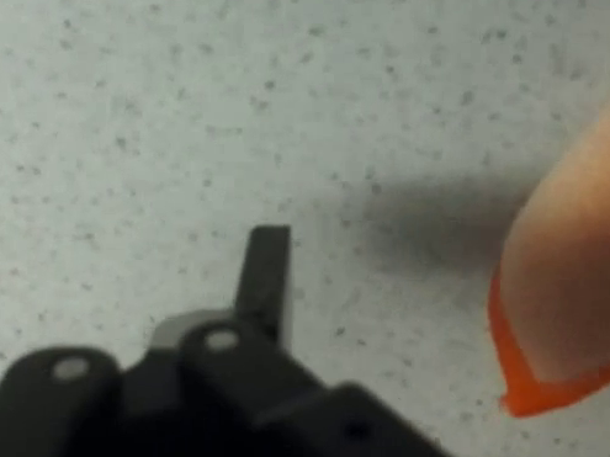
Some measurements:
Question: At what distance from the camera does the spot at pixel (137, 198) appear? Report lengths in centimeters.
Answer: The spot at pixel (137, 198) appears at a camera distance of 19.9 centimeters.

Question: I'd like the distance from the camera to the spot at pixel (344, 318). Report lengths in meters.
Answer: The z-distance from the camera to the spot at pixel (344, 318) is 0.207 meters.

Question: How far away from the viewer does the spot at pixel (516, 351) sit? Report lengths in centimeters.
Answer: From where the picture was taken, the spot at pixel (516, 351) is about 19.8 centimeters away.

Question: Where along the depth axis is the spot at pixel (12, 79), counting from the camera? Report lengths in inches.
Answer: The distance between the lens and the spot at pixel (12, 79) is 7.4 inches.

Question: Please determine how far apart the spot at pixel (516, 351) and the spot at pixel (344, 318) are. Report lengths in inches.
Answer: The Euclidean distance from the spot at pixel (516, 351) to the spot at pixel (344, 318) measures 1.5 inches.

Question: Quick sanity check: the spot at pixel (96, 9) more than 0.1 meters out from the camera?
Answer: yes

